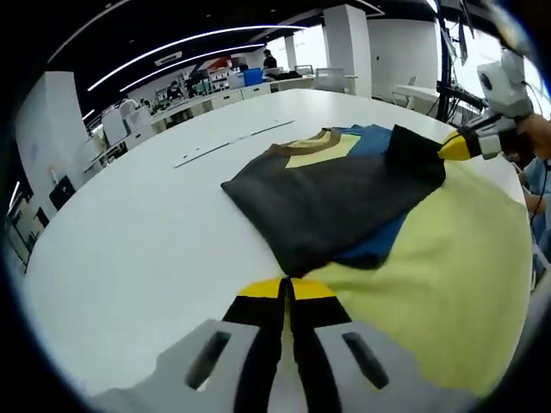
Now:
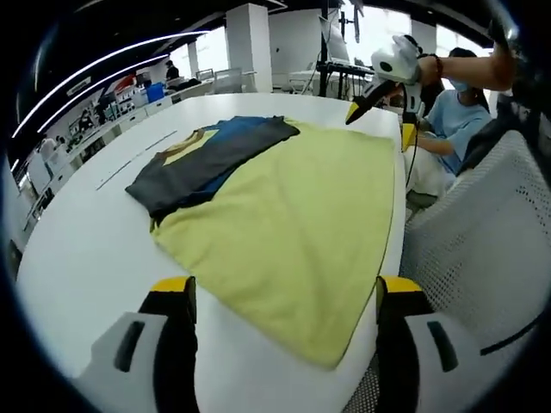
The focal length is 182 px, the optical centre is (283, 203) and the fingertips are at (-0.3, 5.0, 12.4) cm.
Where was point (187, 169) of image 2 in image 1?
[336, 190]
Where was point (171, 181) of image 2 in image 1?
[313, 204]
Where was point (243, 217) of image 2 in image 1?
[438, 307]
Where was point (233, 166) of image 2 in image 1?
[405, 210]
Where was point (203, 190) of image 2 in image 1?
[372, 242]
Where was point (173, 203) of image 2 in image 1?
[328, 252]
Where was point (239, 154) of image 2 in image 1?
[408, 189]
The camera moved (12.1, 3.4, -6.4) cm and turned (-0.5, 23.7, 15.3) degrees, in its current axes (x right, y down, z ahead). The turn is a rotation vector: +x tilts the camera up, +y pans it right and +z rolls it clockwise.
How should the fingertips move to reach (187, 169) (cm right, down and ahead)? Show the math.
Match in image 1: (336, 190)
Lens distortion: too large to triangulate
Depth by eye ≈ 25.5 cm
Right of the camera ≈ -15.2 cm
Down from the camera ≈ -5.4 cm
Offset = (right, down, depth) - fingertips = (-15.2, -5.4, 25.5) - (-0.3, 5.0, 12.4) = (-14.9, -10.4, 13.1) cm
If I closed now, would that point be between the fingertips? no
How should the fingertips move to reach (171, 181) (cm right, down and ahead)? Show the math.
Match in image 1: (313, 204)
Lens distortion: too large to triangulate
Depth by eye ≈ 23.1 cm
Right of the camera ≈ -16.6 cm
Down from the camera ≈ -3.2 cm
Offset = (right, down, depth) - fingertips = (-16.6, -3.2, 23.1) - (-0.3, 5.0, 12.4) = (-16.3, -8.2, 10.7) cm
If I closed now, would that point be between the fingertips? no
